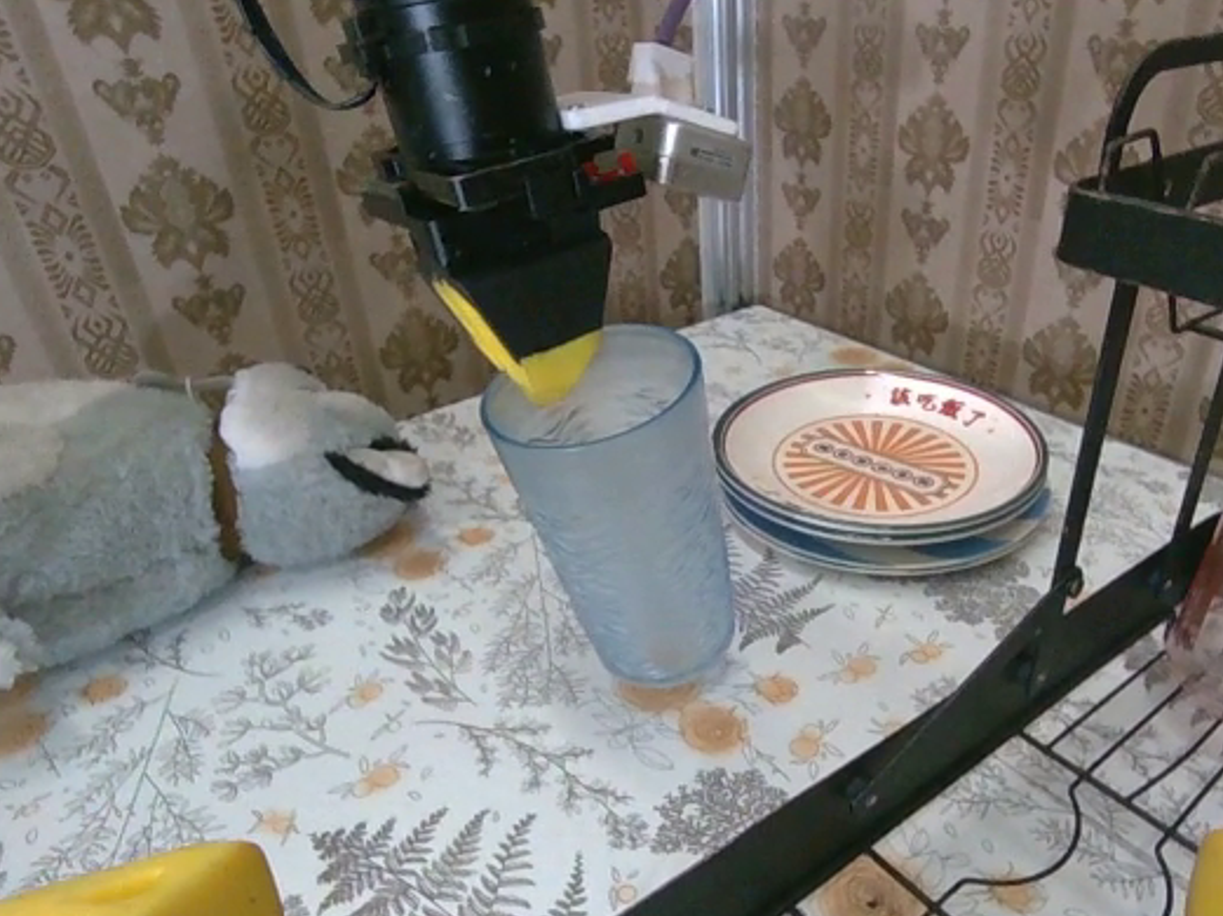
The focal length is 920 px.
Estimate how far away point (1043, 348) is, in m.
0.696
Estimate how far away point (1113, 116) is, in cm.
22.0
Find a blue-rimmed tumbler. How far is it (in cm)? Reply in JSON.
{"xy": [609, 463], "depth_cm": 31.8}
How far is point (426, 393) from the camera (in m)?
0.775
